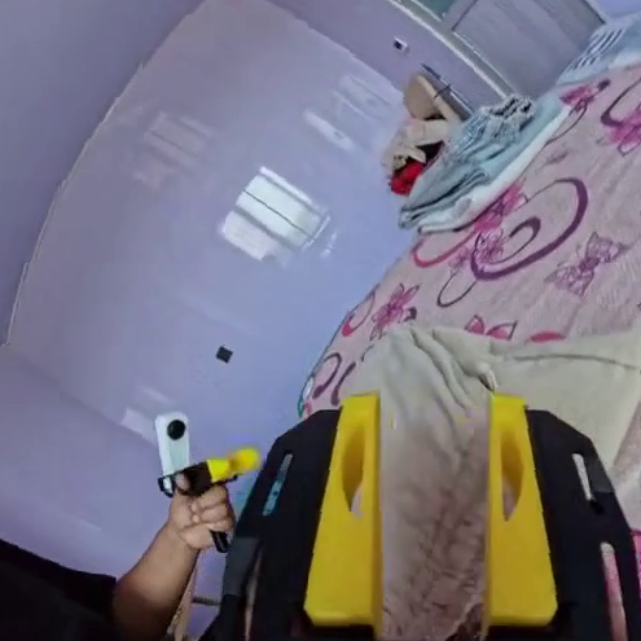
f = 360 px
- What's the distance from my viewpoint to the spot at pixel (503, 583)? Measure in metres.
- approx. 0.049 m
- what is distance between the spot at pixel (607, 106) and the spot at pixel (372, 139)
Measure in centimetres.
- approx. 198.2 cm
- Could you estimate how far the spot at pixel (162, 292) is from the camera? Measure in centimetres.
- approx. 234.5 cm
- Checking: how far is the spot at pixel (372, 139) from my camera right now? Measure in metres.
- approx. 2.237 m
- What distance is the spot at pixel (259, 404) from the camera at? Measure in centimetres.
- approx. 247.8 cm
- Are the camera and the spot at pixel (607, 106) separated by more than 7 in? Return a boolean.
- true
